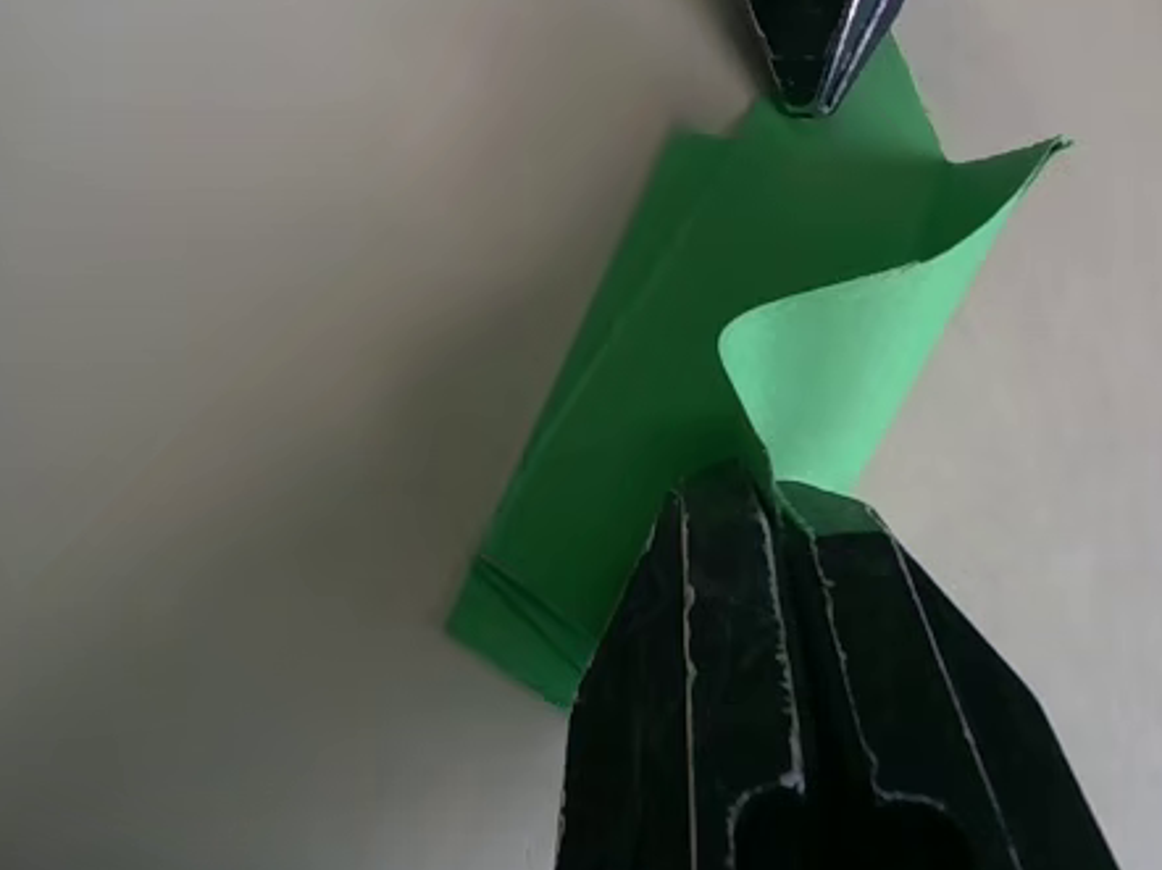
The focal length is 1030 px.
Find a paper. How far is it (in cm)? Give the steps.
Location: (787, 321)
Edges: (598, 295), (868, 459)
Size in the image = sqrt((868 - 598)**2 + (459 - 295)**2) = 316 px
True size ~ 3.8 cm
Depth = focal length * true size / size in the image = 1030 * 3.8 / 316 = 12.4 cm
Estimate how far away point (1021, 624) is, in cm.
14.5
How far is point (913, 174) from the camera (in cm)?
16.1
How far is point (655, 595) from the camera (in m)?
0.077
